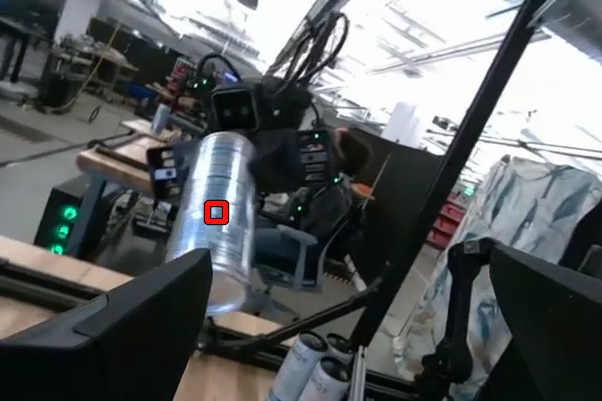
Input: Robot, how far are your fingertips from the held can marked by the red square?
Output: About 139 mm
